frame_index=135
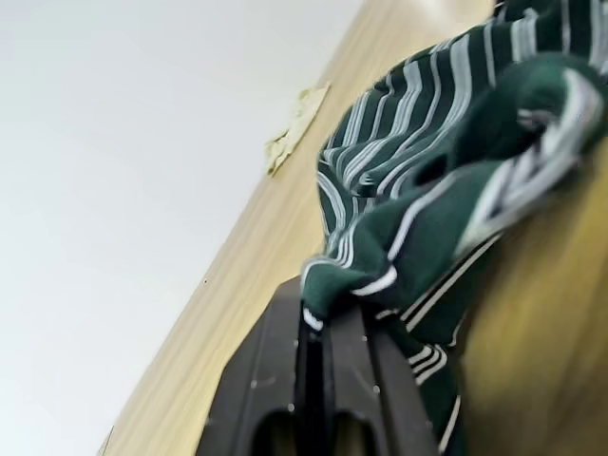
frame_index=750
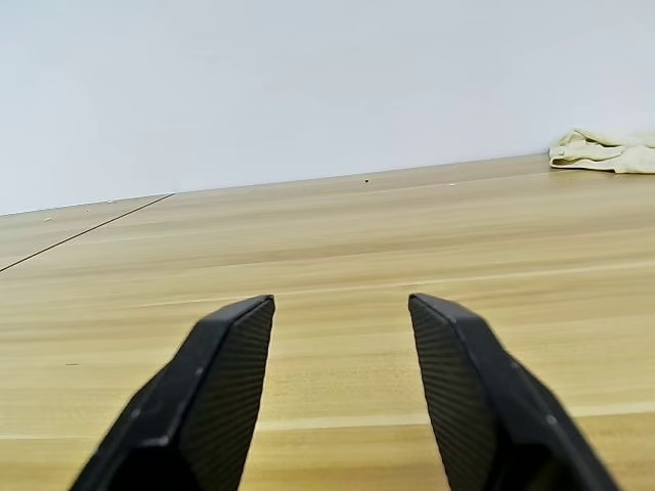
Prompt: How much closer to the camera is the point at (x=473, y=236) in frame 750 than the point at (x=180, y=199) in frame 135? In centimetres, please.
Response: 30.3

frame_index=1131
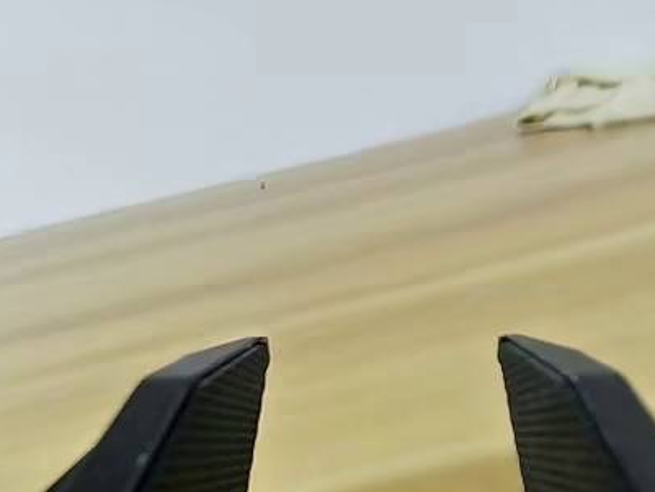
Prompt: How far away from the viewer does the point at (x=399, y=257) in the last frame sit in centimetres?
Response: 30.9

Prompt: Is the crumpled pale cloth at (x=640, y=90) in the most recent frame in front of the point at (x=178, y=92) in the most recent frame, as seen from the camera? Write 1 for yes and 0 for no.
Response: 1

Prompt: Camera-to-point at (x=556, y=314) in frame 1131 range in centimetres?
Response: 21.0

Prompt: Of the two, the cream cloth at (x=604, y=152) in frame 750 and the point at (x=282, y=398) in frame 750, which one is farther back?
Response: cream cloth at (x=604, y=152) in frame 750

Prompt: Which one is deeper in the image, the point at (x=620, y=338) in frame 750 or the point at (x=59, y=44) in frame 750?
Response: point at (x=59, y=44) in frame 750

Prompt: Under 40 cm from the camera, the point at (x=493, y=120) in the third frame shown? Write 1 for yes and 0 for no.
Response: 0

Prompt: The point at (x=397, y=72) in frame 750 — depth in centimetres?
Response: 53.9

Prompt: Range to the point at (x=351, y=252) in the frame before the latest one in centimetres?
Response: 31.4

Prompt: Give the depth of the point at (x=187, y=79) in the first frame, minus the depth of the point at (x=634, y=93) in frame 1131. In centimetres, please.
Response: 8.1

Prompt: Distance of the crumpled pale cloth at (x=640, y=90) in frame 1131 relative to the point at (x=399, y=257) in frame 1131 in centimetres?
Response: 39.0

